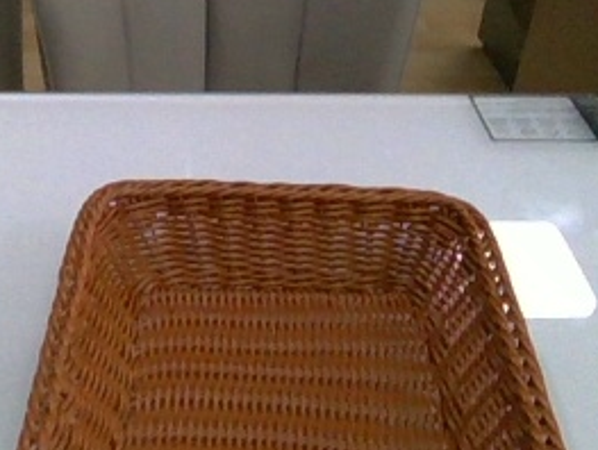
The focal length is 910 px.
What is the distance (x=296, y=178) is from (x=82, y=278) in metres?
0.272

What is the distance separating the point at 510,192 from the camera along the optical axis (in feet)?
2.465

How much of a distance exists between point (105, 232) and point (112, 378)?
9.4 centimetres

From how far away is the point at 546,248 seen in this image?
69.3cm

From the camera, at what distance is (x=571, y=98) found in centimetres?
89.5

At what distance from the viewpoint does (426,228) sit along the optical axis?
0.596m

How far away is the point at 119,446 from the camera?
19.11 inches

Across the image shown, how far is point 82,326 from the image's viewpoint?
48.2 cm

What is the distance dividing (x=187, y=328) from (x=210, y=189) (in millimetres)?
87

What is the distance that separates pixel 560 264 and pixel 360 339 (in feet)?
0.593

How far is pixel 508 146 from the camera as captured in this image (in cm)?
81.6

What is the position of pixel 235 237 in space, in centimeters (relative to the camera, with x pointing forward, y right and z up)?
(58.4, -4.2, -0.8)

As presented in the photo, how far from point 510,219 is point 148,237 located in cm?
29.1

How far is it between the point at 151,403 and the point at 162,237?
0.112 meters

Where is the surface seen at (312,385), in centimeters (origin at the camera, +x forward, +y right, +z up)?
(54.4, 0.6, -9.3)

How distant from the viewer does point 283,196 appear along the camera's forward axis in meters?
0.574

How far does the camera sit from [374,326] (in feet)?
1.932

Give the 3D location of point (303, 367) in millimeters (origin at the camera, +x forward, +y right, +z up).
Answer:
(554, 1, -84)
